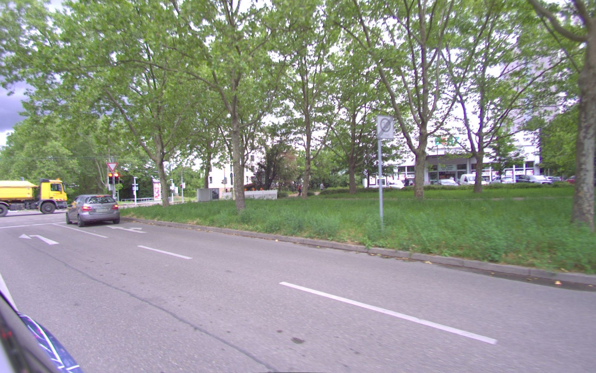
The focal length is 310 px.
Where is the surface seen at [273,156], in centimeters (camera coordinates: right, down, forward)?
(-245, -339, 3781)

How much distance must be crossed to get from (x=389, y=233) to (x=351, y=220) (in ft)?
8.64

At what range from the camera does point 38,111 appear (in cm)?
1588

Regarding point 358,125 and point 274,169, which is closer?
point 358,125

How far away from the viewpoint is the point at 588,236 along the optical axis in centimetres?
530

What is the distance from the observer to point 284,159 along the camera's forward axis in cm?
3938

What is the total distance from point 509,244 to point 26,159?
74216mm

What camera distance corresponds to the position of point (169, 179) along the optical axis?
73431 mm

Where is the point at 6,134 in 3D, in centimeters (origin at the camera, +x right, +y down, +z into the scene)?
(-5923, -1019, 6407)

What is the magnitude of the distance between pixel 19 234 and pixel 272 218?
460 inches

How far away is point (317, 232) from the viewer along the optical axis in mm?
8606

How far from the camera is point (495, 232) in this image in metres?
6.21

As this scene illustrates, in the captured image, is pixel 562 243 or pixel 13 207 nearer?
pixel 562 243

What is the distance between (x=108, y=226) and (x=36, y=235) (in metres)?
3.11

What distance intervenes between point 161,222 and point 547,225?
14.3 meters

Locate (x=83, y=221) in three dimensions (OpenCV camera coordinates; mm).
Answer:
(-10210, 1716, 15083)

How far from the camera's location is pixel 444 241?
6.54 meters

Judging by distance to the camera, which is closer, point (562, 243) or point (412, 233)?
point (562, 243)

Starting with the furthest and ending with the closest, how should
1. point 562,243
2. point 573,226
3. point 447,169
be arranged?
point 447,169
point 573,226
point 562,243

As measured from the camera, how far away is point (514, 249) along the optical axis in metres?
5.69

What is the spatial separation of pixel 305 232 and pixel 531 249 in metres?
5.26

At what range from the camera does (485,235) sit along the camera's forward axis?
641 centimetres

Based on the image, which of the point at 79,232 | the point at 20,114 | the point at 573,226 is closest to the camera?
the point at 573,226
